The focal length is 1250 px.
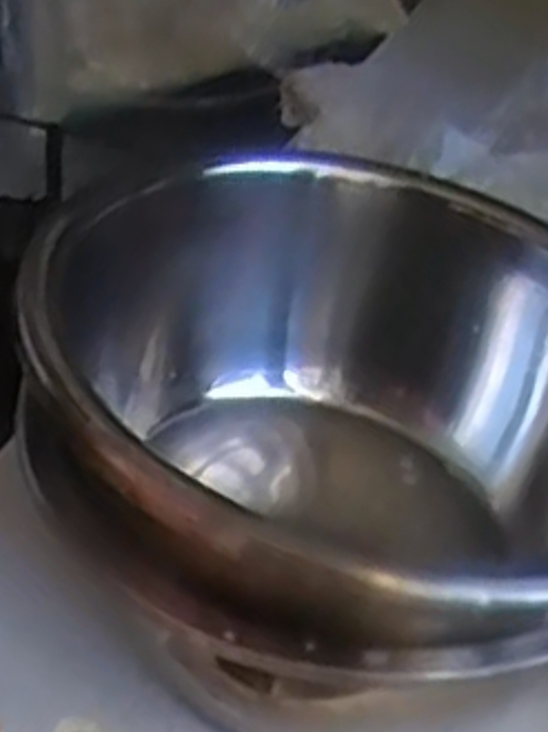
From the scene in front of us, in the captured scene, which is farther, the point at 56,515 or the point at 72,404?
the point at 56,515

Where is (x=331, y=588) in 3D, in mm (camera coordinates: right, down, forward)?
(14, 54, 311)

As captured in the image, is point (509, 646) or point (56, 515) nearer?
point (509, 646)

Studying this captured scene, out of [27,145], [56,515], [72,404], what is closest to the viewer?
[72,404]

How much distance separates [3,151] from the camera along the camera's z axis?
77.8cm

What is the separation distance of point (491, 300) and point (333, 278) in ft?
0.180

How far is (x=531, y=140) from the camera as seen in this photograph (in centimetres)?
61.9

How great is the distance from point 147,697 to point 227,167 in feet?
0.558

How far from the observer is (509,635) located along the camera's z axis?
30.0cm

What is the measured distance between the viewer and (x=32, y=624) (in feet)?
1.288

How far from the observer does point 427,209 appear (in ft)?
1.413

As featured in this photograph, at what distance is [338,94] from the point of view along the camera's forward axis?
66.1 centimetres

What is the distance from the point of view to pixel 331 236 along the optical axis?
415mm

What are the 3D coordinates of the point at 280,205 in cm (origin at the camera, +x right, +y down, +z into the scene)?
(0.2, -5.4, 41.4)

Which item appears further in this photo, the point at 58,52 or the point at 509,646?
the point at 58,52

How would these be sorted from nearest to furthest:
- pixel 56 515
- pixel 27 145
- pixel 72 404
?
1. pixel 72 404
2. pixel 56 515
3. pixel 27 145

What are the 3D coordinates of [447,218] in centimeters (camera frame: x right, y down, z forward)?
(5.9, -5.1, 42.7)

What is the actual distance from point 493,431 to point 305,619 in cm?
14.4

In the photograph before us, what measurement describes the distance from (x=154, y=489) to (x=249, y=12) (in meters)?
0.504

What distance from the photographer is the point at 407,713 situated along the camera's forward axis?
0.358 meters

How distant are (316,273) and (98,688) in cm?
14.8

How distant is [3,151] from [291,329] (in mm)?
417

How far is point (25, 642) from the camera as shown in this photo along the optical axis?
39.1 cm
